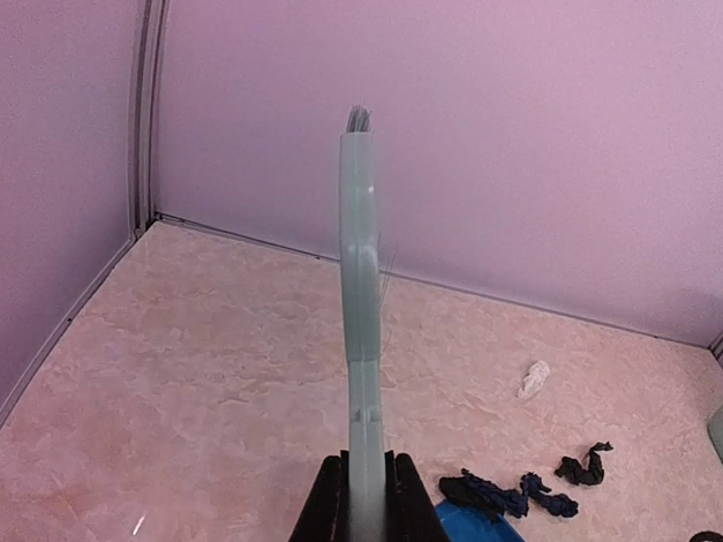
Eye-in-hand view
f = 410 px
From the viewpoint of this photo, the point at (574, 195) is 52 cm away.
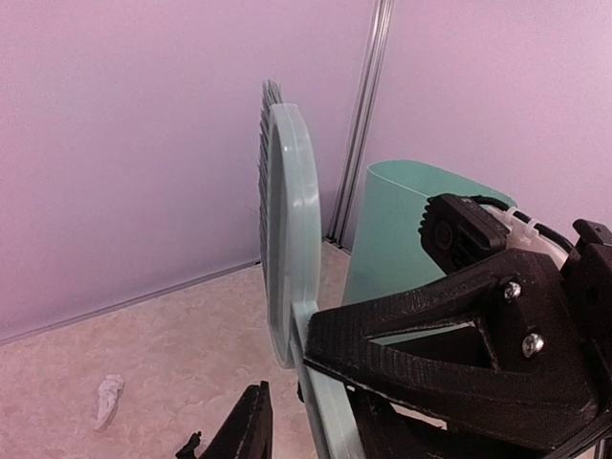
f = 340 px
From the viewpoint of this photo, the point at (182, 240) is 54 cm away.
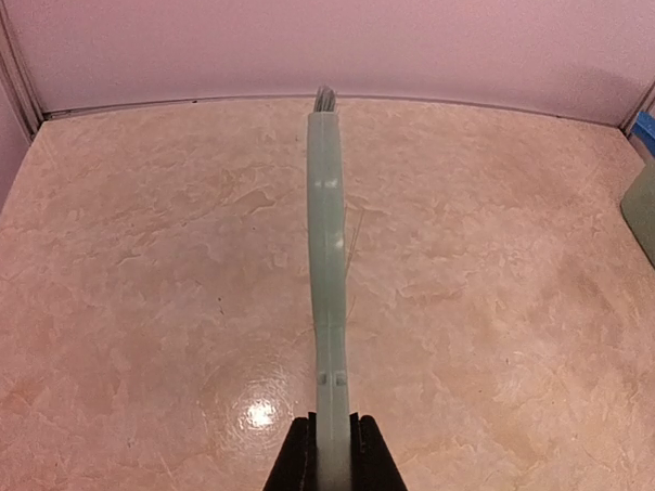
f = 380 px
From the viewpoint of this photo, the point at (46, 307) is 30 cm away.
